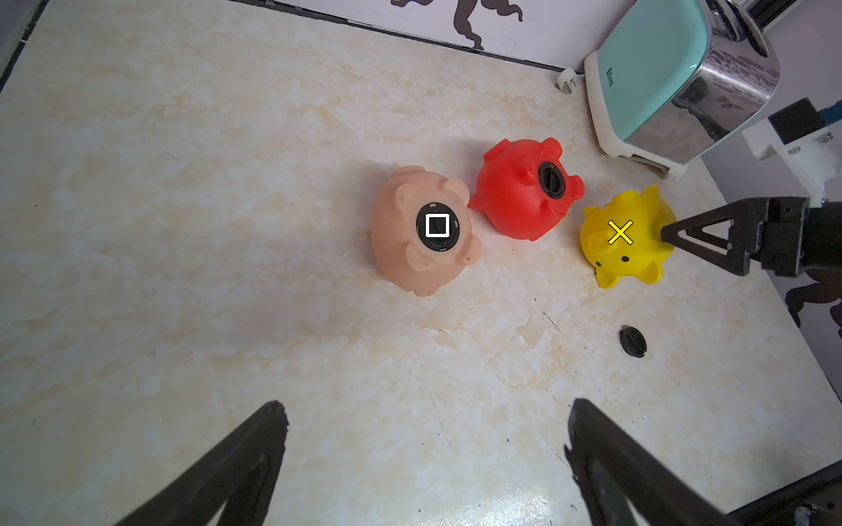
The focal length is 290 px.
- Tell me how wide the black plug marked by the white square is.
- 4.2 cm.
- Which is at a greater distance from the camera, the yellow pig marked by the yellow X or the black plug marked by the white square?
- The yellow pig.
